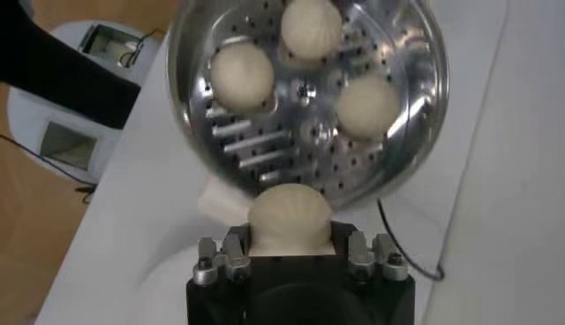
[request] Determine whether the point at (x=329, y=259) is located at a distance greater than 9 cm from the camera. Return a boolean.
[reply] True
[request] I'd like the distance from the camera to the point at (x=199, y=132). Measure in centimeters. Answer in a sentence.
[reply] The z-distance from the camera to the point at (x=199, y=132) is 33.9 cm.
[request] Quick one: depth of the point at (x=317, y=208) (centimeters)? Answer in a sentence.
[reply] In this image, the depth of the point at (x=317, y=208) is roughly 23.8 cm.
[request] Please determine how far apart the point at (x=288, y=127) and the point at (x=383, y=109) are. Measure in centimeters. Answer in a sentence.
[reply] The actual distance between the point at (x=288, y=127) and the point at (x=383, y=109) is close to 11.2 cm.
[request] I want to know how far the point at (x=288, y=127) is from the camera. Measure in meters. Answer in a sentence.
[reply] The point at (x=288, y=127) appears at a camera distance of 0.357 m.
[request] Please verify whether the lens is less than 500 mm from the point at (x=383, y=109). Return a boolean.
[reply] True
